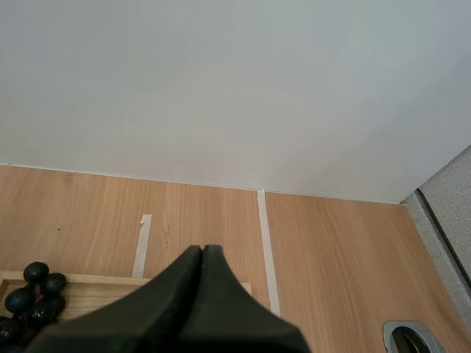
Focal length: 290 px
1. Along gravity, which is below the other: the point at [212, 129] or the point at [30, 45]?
The point at [212, 129].
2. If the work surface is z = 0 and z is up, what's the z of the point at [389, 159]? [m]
0.103 meters.
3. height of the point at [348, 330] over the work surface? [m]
0.000 meters.
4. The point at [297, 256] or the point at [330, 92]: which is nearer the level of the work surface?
The point at [297, 256].
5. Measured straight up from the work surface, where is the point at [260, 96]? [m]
0.170 meters.
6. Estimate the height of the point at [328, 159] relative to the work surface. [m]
0.087 meters.
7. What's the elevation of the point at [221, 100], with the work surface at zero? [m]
0.157 meters.
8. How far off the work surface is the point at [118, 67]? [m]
0.177 meters.
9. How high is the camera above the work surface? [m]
0.347 meters.
